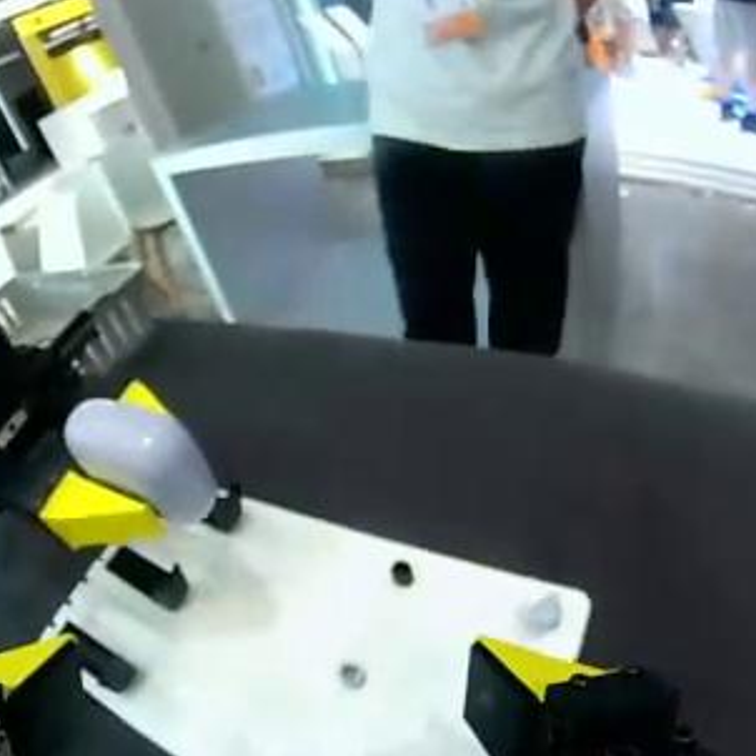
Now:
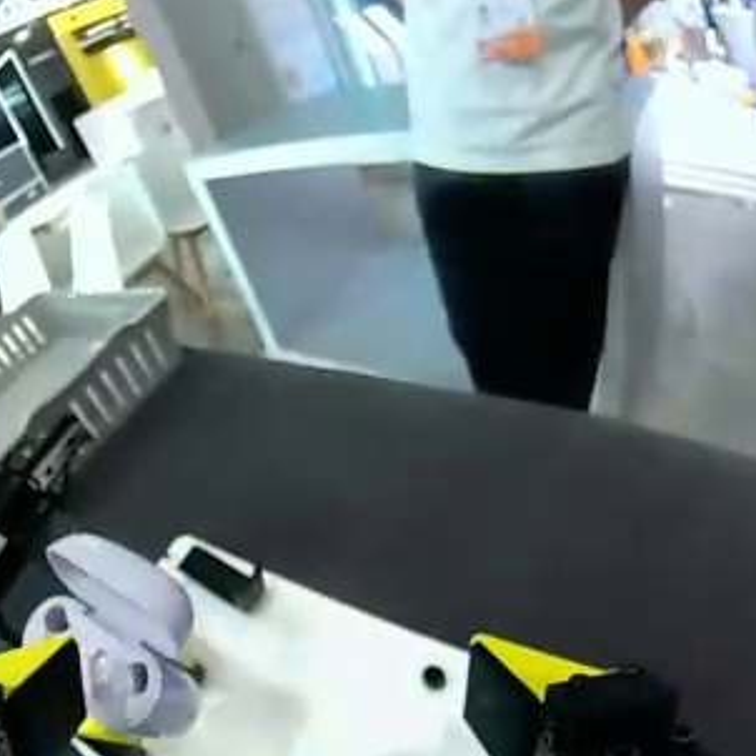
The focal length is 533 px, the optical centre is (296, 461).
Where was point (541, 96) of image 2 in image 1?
[495, 77]
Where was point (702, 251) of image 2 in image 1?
[658, 238]
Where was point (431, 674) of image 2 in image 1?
[399, 569]
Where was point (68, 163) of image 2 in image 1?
[32, 165]
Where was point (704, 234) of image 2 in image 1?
[661, 221]
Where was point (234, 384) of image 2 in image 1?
[208, 344]
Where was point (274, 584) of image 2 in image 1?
[251, 507]
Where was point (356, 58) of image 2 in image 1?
[319, 56]
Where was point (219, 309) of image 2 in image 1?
[184, 302]
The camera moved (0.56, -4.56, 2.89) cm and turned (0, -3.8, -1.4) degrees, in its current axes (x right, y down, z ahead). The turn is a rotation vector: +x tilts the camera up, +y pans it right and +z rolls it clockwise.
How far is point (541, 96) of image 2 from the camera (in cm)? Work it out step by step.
In image 1: (495, 77)
Lens distortion: too large to triangulate
Depth ≈ 50.6 cm
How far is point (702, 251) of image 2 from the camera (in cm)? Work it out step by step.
In image 1: (658, 238)
Lens distortion: too large to triangulate
Depth ≈ 142.2 cm
